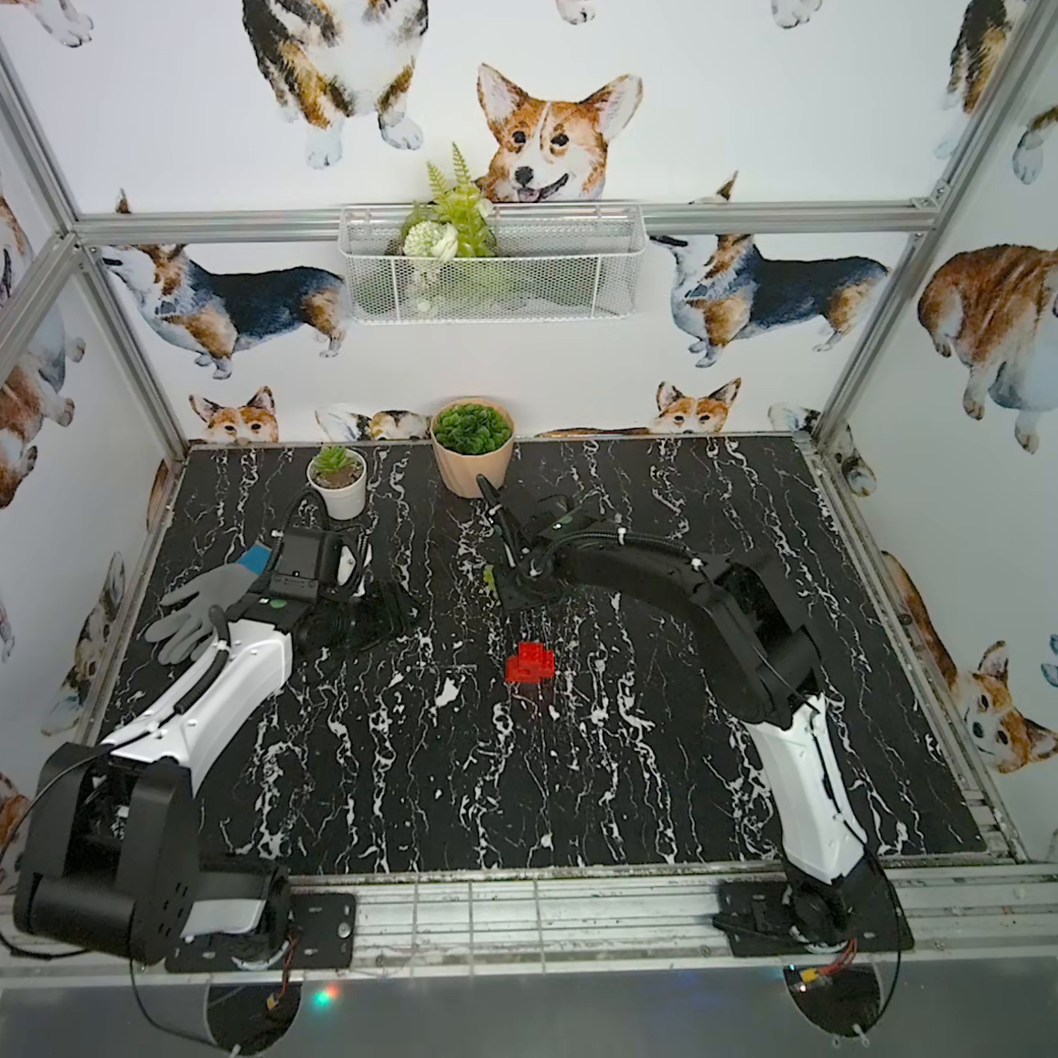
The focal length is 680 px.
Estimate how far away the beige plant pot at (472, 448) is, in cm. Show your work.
Edge pixels: (430, 448), (513, 448)
Physical span ≈ 13.1 cm
Span in pixels = 513 - 430 = 83 px
Depth = focal length · physical span / span in pixels = 680 · 13.1 / 83 = 107.3 cm
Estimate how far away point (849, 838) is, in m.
0.648
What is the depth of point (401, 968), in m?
0.734
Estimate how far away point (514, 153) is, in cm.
90.3
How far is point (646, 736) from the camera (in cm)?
89.9
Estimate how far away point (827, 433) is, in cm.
125.4
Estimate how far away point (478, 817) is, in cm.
83.4
